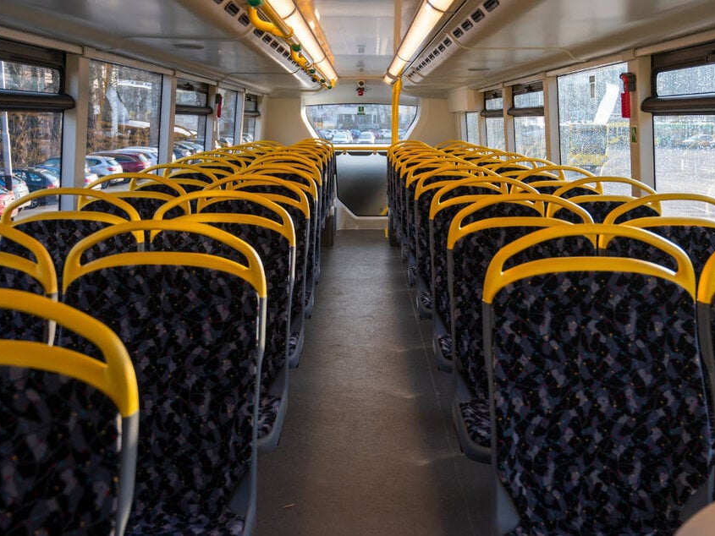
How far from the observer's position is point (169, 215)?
155 inches

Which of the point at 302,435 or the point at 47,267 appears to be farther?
the point at 302,435

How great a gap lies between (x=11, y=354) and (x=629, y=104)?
530 cm

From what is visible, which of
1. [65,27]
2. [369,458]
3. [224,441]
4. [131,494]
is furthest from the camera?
[65,27]

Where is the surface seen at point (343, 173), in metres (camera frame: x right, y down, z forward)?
(-0.25, -1.64, 13.17)

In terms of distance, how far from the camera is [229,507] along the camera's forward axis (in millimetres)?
2012

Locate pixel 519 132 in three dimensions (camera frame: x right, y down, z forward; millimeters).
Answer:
(2104, -1768, 9869)

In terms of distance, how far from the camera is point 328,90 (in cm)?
1546

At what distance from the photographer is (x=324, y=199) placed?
22.6 feet

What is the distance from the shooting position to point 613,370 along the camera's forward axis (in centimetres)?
189

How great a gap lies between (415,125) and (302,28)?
10.1 meters

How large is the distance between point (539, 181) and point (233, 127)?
798 centimetres

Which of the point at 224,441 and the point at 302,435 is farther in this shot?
the point at 302,435

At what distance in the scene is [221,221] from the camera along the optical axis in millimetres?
2781

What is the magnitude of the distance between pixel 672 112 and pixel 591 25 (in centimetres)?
92

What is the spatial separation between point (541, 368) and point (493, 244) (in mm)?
1035

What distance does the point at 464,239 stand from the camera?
2.89m

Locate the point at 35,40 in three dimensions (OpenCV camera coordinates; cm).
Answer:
(-195, -138, 461)

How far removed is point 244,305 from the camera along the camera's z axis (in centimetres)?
203

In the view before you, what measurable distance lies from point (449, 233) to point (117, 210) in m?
1.77

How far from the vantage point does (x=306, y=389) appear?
428 centimetres

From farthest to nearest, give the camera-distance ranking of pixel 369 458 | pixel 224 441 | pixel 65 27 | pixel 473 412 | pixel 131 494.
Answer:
pixel 65 27, pixel 369 458, pixel 473 412, pixel 224 441, pixel 131 494

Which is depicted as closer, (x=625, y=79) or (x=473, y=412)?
(x=473, y=412)
